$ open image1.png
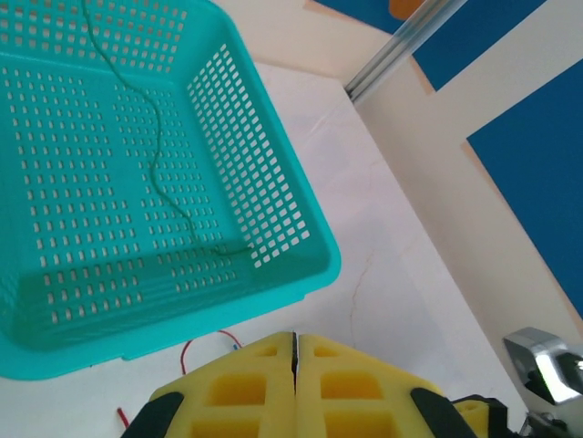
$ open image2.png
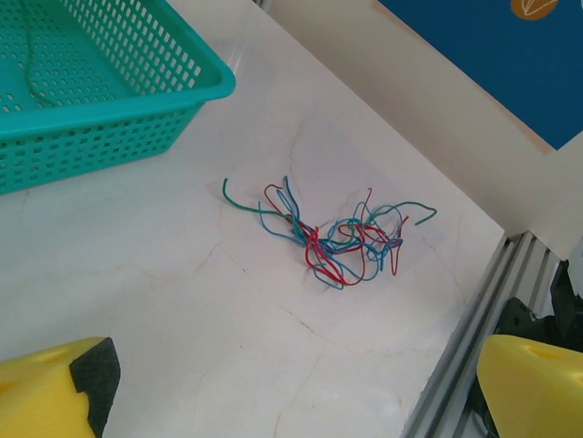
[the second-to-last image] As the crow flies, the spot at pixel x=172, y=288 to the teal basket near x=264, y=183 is 5 inches.
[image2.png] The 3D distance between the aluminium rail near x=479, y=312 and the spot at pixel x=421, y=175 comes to 9 inches.
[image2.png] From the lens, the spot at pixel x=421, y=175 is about 24 inches away.
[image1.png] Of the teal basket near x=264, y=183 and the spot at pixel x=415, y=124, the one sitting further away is the spot at pixel x=415, y=124.
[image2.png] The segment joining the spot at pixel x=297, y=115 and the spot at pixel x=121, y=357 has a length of 16 inches.
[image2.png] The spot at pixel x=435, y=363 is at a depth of 15 inches.
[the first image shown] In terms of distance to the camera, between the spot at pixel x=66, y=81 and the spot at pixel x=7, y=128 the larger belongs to the spot at pixel x=66, y=81.
